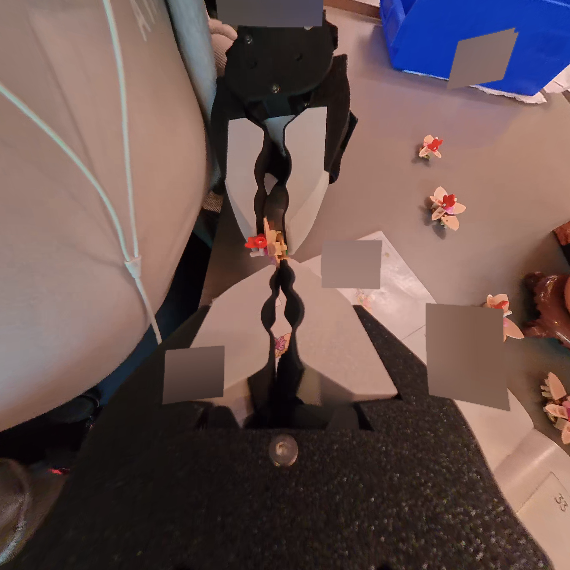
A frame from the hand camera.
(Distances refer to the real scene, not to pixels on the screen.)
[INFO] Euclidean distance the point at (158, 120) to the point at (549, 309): 0.323m
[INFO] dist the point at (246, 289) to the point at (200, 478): 0.067m
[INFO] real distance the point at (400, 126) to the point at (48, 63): 0.371m
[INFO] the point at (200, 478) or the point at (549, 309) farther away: The point at (549, 309)
